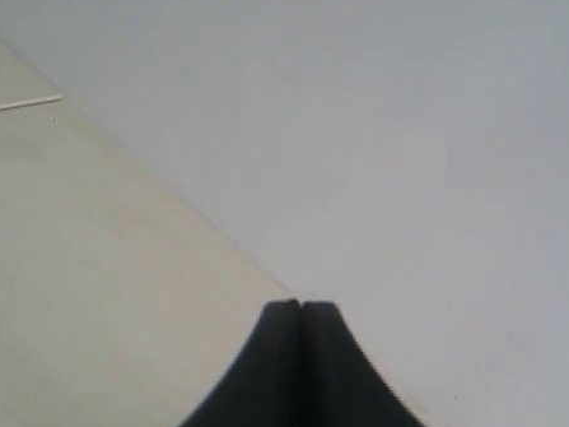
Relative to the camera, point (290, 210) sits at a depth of 0.73 meters.
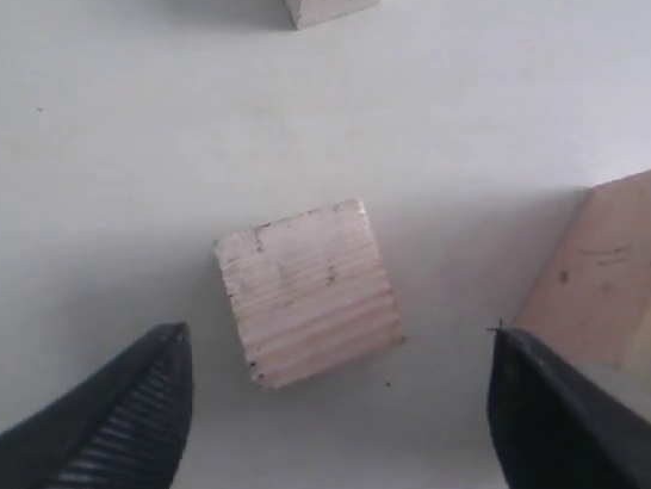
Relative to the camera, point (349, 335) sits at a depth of 0.19 meters.
